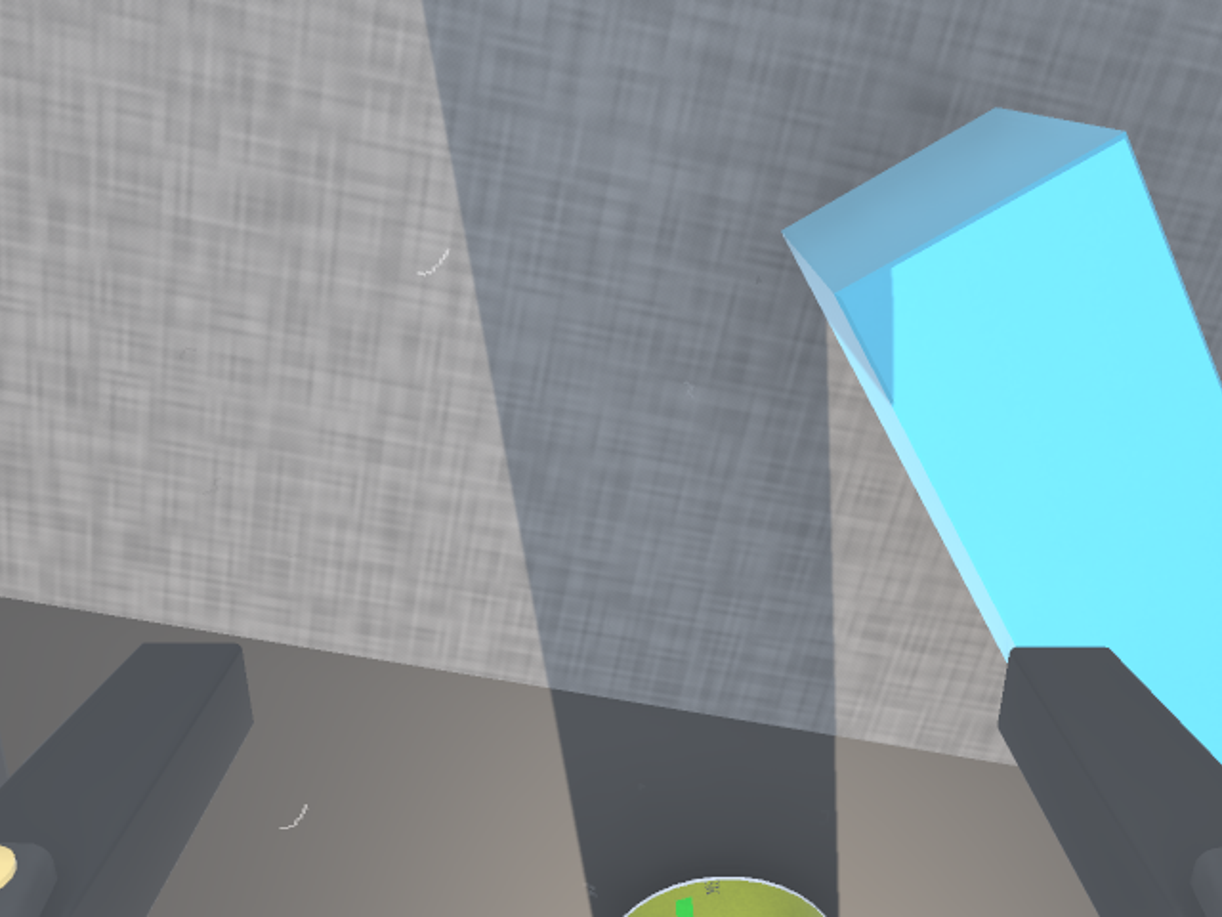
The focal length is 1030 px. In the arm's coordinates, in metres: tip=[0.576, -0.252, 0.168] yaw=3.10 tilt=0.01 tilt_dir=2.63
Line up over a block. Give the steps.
Block: pixel (1072, 421)
Going straight down, the gripper lands at: (622, 393)
Offset right in the picture ≈ 0.058 m
Offset up in the picture ≈ 0.011 m, ignoring height (the point only appears below the landing spot because of the viewpoint)
Picture right, in the arm's axes = (cos(yaw), sin(yaw)) = (cos(3.10), sin(3.10)) = (-0.999, 0.042)
Picture up, in the arm's axes = (-sin(yaw), cos(yaw)) = (-0.042, -0.999)
Move = offset right × picture right + offset up × picture up = 0.058 × (-0.999, 0.042) + 0.011 × (-0.042, -0.999) = (-0.058, -0.009) m
Target = tip + move = (0.576, -0.252) + (-0.058, -0.009) = (0.518, -0.261) m
Distance to move = √((-0.058)² + (-0.009)²) = 0.059 m
Already lined up (within 0.02 m)? 0.059 ≥ 0.02, so no
